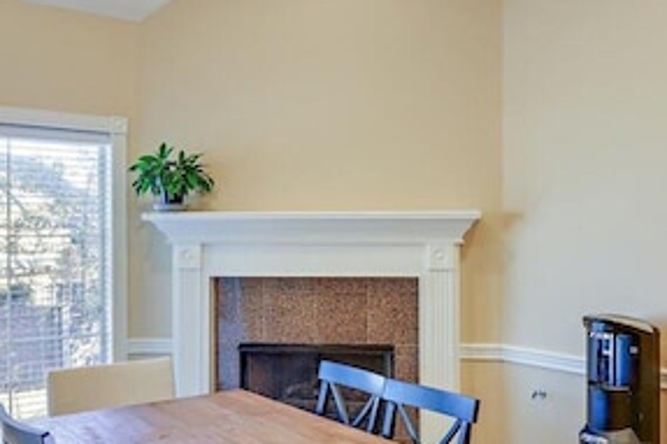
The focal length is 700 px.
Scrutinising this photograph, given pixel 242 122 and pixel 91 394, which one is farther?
pixel 242 122

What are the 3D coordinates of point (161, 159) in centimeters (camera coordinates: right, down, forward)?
(-93, -34, 399)

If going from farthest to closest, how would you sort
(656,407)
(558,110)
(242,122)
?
1. (242,122)
2. (558,110)
3. (656,407)

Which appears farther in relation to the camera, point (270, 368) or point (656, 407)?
point (270, 368)

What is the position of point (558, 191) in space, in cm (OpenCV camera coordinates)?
(113, -15, 341)

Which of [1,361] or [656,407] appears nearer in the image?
[656,407]

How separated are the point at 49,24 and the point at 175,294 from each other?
162 cm

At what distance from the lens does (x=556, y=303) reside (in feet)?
11.2

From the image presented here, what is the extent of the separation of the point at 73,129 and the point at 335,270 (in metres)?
1.66

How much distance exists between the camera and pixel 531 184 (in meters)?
3.55

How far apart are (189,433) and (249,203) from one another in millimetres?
1846

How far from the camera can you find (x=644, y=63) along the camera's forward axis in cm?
304

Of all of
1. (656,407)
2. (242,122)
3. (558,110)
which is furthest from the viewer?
(242,122)

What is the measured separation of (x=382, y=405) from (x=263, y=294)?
4.99 feet

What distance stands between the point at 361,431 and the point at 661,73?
200 centimetres

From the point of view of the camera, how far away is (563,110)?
3.40 metres

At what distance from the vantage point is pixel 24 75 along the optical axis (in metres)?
3.92

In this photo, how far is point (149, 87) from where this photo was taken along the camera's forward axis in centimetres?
424

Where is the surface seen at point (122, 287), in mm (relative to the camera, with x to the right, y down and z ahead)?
(-1204, 382, 4159)

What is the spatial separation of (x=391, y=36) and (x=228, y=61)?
955mm

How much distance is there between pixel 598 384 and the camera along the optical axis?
2.73 meters

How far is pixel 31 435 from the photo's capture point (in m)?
1.77

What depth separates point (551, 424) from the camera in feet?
11.3
